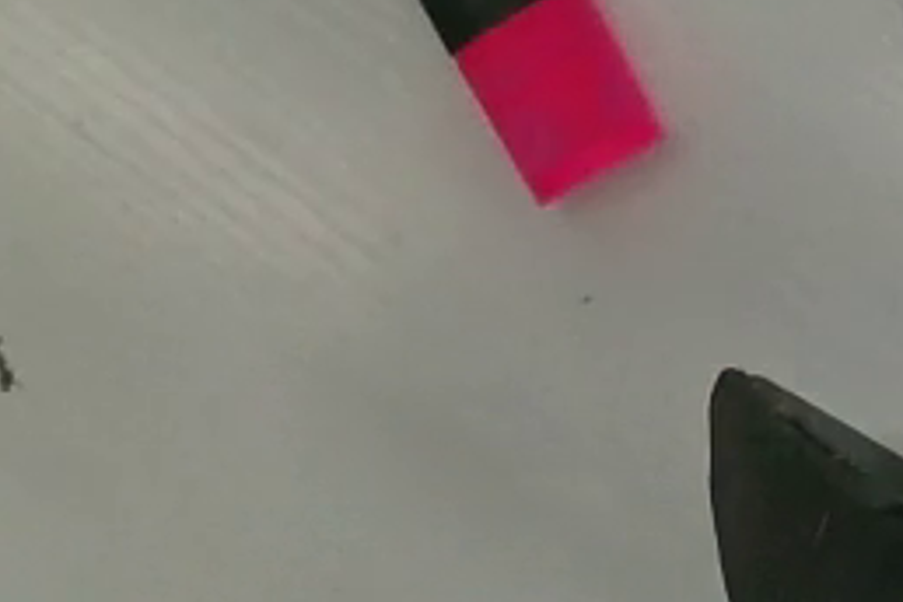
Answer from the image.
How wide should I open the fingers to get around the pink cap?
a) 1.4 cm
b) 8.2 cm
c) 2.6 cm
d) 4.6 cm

c

